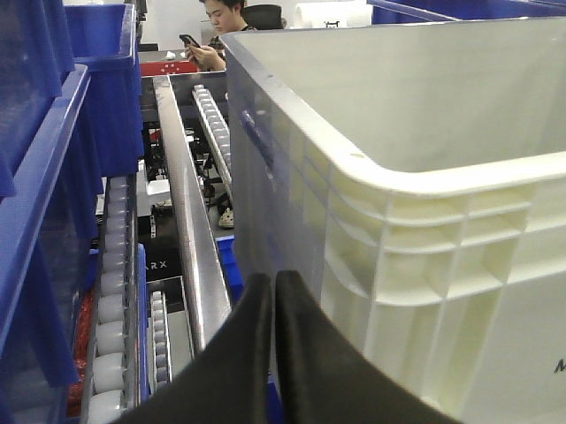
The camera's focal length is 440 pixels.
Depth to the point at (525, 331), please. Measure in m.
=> 0.188
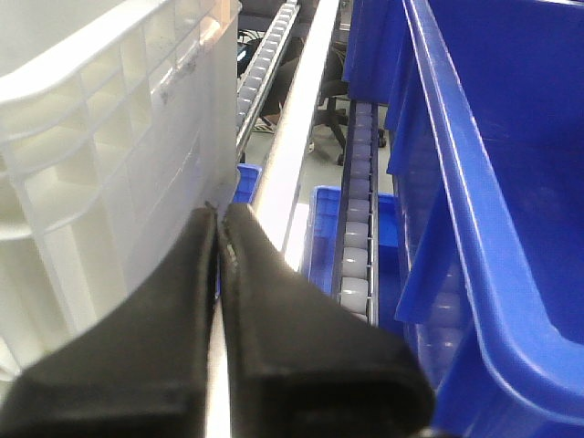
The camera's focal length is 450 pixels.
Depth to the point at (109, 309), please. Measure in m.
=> 0.221
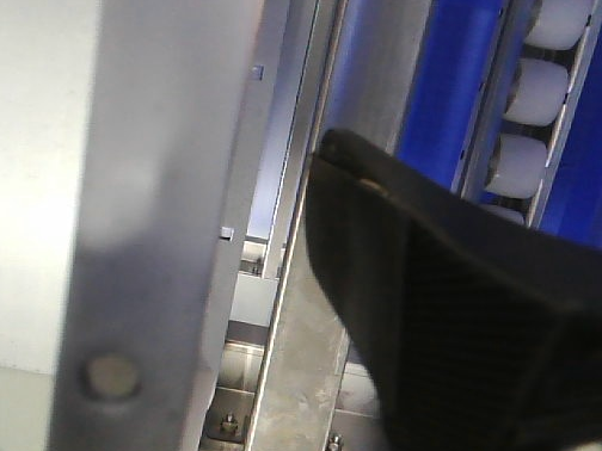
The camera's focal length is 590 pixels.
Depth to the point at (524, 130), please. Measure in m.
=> 0.280
